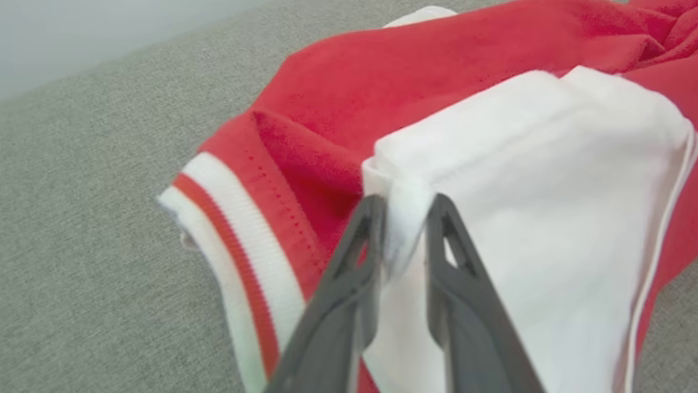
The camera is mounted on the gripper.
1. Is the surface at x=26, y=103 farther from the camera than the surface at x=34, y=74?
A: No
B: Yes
A: No
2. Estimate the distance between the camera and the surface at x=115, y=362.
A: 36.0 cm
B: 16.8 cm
B: 16.8 cm
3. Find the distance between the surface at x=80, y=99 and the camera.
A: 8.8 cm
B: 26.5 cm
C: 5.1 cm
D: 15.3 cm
B: 26.5 cm
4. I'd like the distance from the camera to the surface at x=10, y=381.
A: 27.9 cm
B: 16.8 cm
B: 16.8 cm
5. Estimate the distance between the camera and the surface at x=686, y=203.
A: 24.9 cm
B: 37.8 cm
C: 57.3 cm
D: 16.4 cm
D: 16.4 cm
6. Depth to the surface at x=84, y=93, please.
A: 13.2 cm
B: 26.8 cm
B: 26.8 cm
